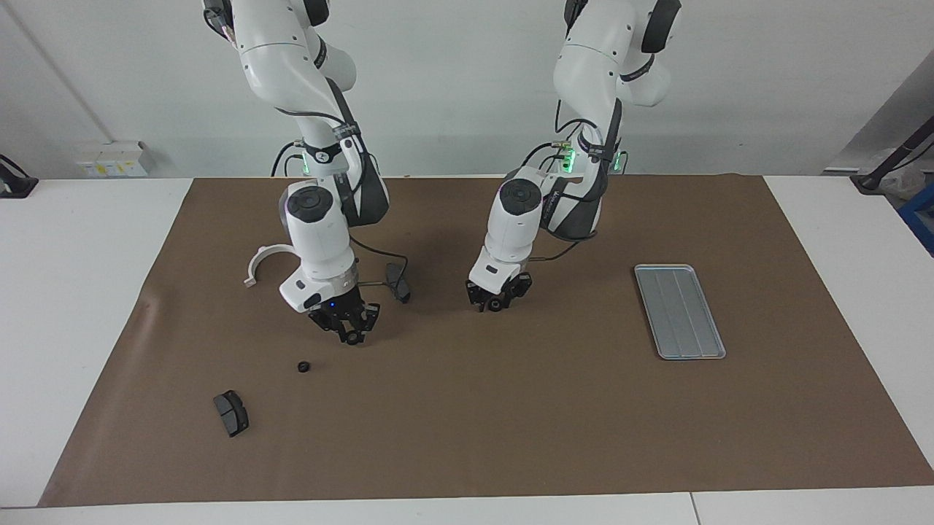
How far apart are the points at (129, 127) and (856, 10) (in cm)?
273.2
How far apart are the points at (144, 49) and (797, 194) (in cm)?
212.6
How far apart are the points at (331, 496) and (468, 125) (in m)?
1.50
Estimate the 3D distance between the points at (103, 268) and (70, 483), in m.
0.48
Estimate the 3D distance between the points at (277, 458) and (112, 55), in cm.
158.6
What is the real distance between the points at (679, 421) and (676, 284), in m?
0.32
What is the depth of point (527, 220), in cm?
72.5
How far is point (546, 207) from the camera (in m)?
0.79
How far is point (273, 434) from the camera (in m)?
0.83
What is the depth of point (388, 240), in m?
1.11
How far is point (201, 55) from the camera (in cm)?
157.5
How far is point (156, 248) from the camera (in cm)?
107.9
